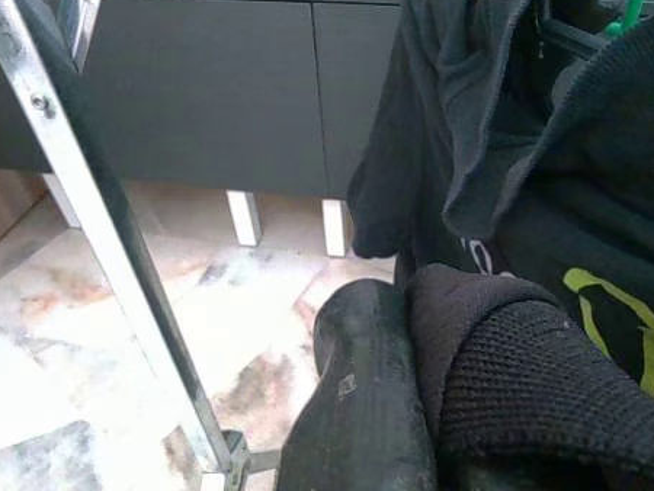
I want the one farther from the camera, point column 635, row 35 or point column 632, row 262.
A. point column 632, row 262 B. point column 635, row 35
A. point column 632, row 262
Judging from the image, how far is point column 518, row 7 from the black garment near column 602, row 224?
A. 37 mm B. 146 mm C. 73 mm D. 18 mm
C. 73 mm
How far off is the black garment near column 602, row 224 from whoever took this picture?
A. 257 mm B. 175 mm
B. 175 mm
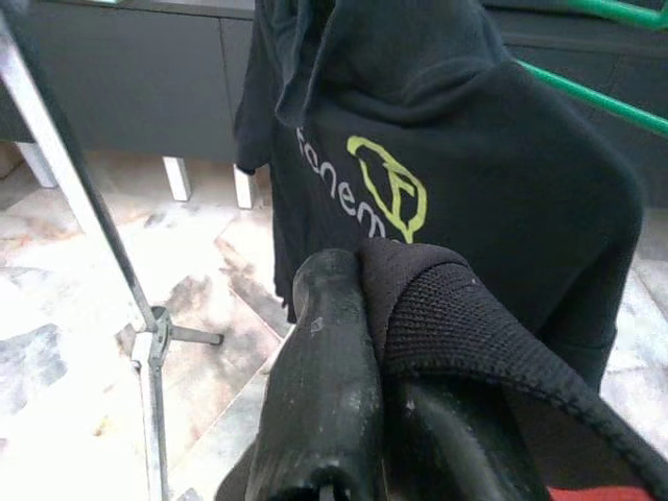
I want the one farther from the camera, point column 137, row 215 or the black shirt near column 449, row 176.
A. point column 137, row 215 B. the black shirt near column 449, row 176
A. point column 137, row 215
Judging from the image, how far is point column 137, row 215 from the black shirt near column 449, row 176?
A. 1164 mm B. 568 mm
A. 1164 mm
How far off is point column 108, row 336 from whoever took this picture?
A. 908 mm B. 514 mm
A. 908 mm
